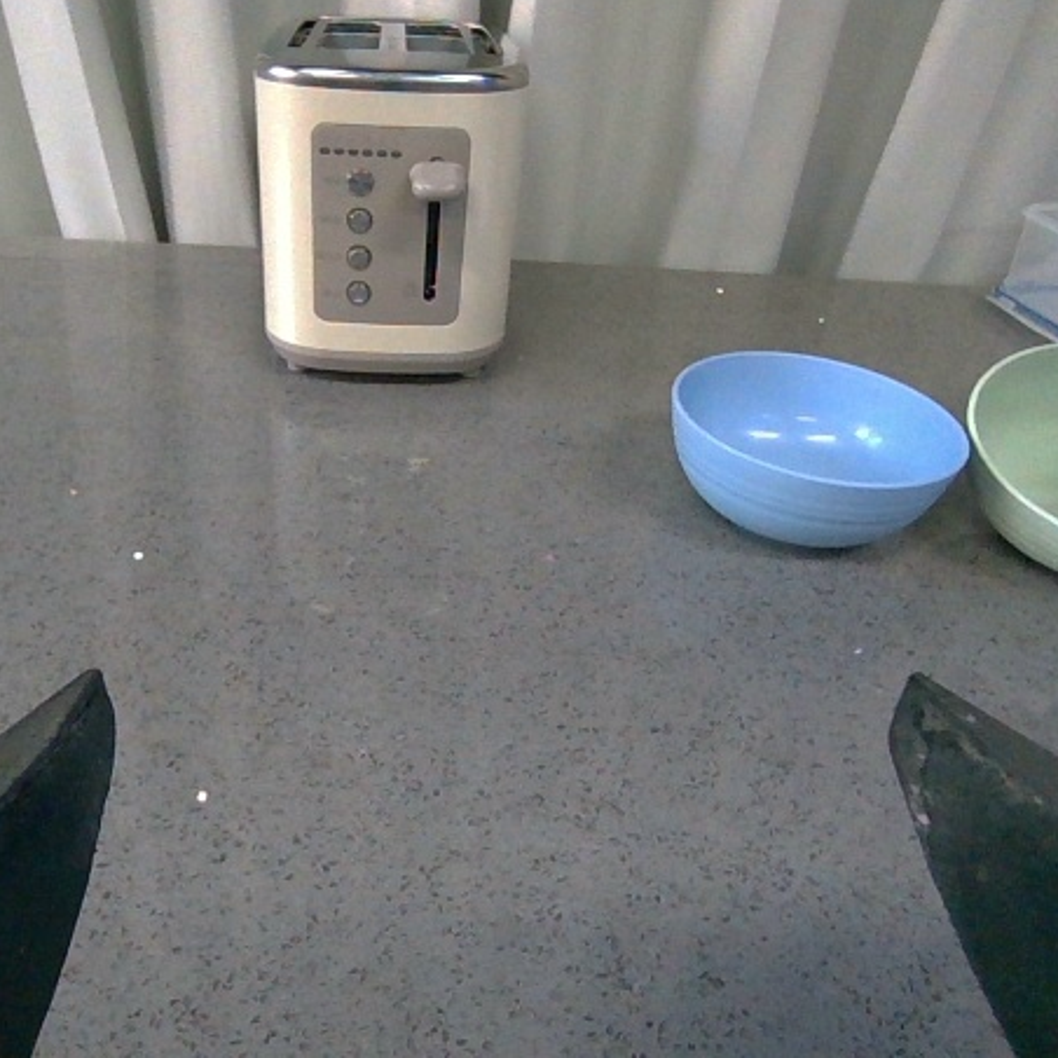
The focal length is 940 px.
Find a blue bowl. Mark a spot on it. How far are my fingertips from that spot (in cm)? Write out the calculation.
Where the fingertips would meet: at (488, 706), depth ≈ 10.2 cm
Blue bowl: at (815, 450), depth ≈ 50.2 cm
Ahead = object depth - fingertip depth = 50.2 - 10.2 = 40.0 cm
Right of the fingertips ≈ 21.2 cm
Down from the fingertips ≈ -5.3 cm
Distance = √(ahead² + right² + down²) = √(40.0² + 21.2² + (-5.3)²) = 45.6 cm
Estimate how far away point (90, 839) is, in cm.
9.4
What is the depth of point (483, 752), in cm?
33.5
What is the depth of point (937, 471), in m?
0.436
